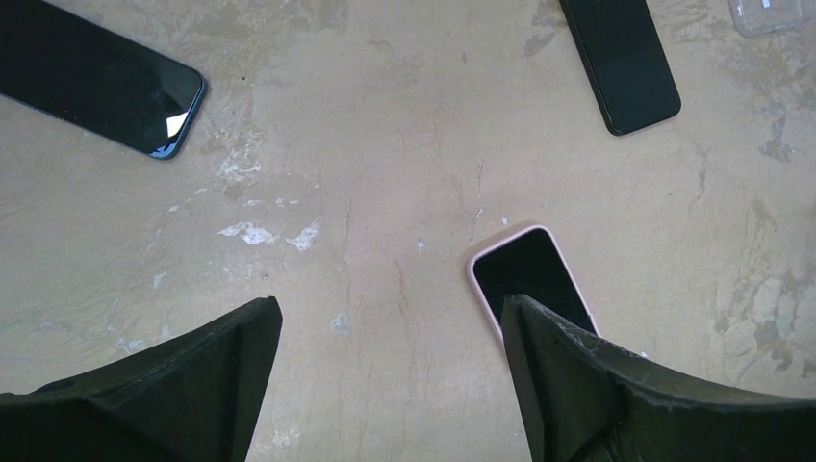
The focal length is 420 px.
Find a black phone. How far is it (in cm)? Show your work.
Pixel: (80, 72)
Edge pixels: (70, 122), (109, 32)
Size in pixels = √((109 - 70)² + (122 - 32)²) = 98 px
Real size ≈ 7.0 cm
Depth = focal length · real size / size in pixels = 420 · 7.0 / 98 = 30.0 cm
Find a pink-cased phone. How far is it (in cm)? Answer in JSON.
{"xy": [514, 236], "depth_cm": 32.4}
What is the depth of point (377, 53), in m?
0.323
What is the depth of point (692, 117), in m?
0.362
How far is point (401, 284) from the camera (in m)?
0.318
